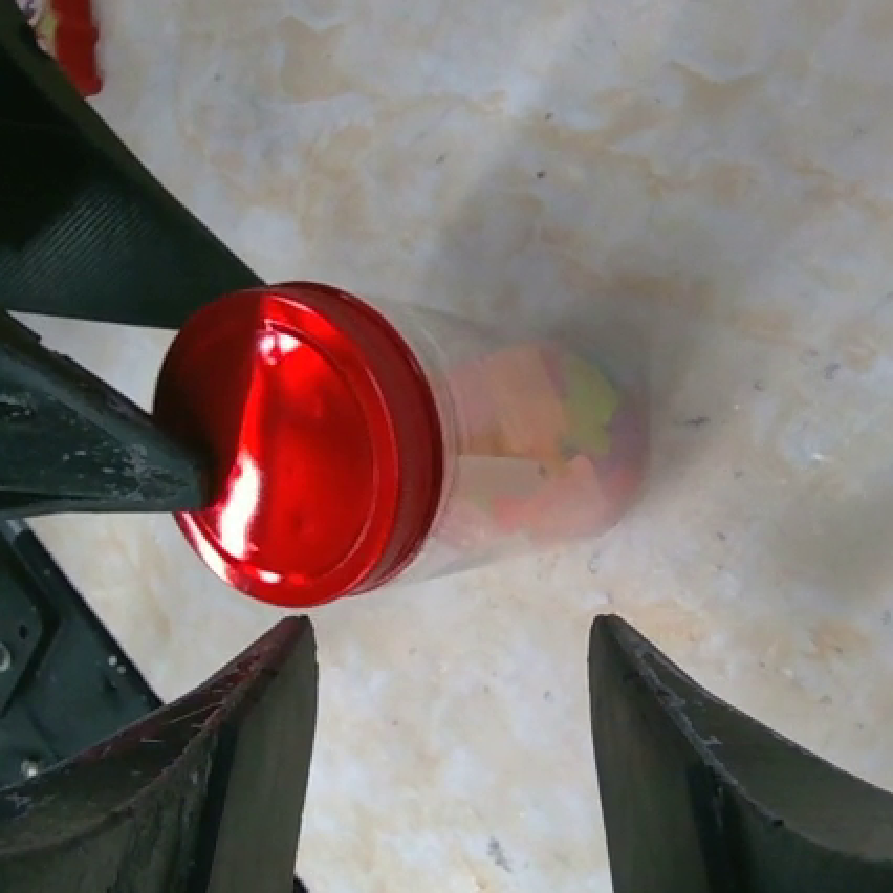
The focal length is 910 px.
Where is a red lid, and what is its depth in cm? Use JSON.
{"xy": [296, 393], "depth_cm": 16.8}
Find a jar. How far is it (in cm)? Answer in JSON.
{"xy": [424, 441], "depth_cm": 16.7}
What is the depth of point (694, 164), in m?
0.26
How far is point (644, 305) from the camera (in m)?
0.27
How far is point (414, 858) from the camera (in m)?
0.32
